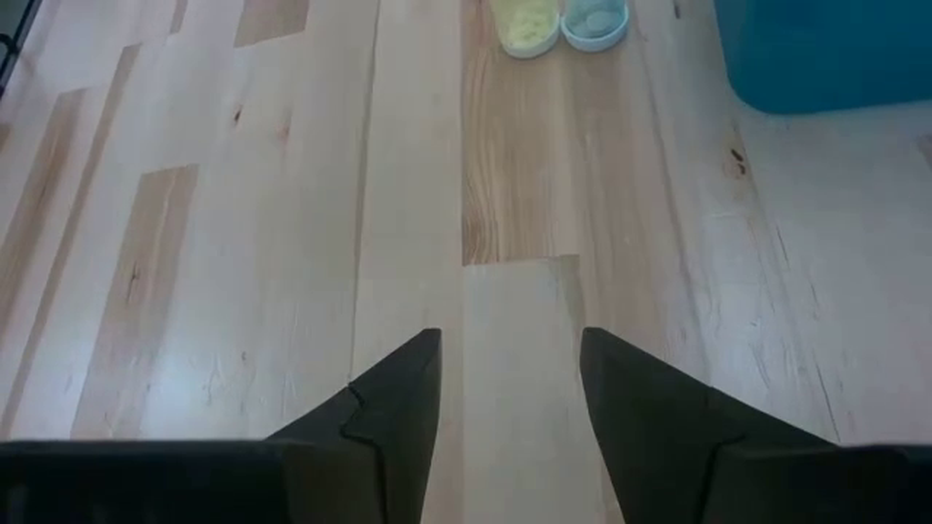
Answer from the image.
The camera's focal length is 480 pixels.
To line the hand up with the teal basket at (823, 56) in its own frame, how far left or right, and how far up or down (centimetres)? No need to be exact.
Shift 9 cm right and 7 cm up.
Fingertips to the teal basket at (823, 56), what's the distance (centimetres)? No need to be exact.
My estimate: 13 cm.
